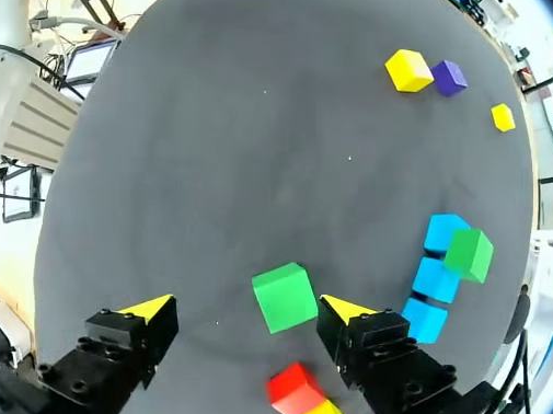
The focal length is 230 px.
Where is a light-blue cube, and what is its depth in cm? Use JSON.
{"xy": [427, 318], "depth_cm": 12.6}
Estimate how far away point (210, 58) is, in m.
0.148
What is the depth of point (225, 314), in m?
0.147
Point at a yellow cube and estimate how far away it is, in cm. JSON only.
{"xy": [410, 73], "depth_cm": 13.4}
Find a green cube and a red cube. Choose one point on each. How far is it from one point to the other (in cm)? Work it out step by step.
Green cube: at (284, 292), depth: about 11.9 cm
Red cube: at (296, 393), depth: about 11.8 cm
Gap across the image: about 7.7 cm
Depth gap = 11.9 - 11.8 = 0.1 cm
Straight-line distance = sqrt(gap across the image^2 + depth gap^2) = sqrt(7.7^2 + 0.1^2) = 7.7 cm
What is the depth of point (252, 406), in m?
0.147
